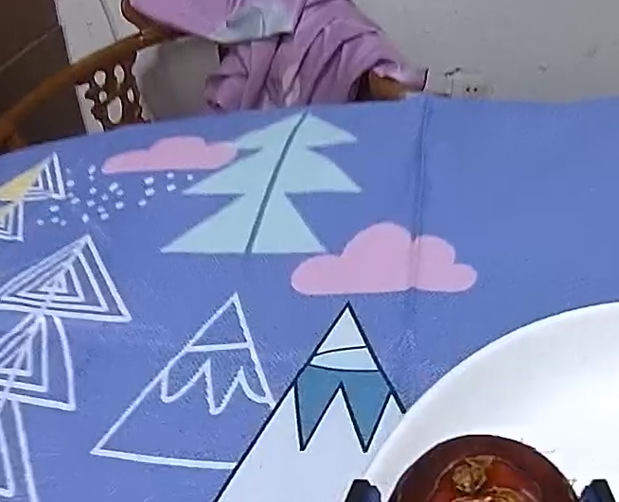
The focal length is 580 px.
(1) In this picture, how far from the camera is the point at (568, 216) in cm? Digits only.
Solution: 29.4
(2) If I'm looking through this camera, how far away is the point at (420, 84) in cm? Digits only.
Solution: 68.2
(3) Is the point at (271, 324) nearer than 40 cm to the camera or not? Return a boolean.
Solution: true
(4) The point at (577, 208) vs the point at (224, 378): how much deeper into the scene is the first in cm? Digits only.
Solution: 5.7
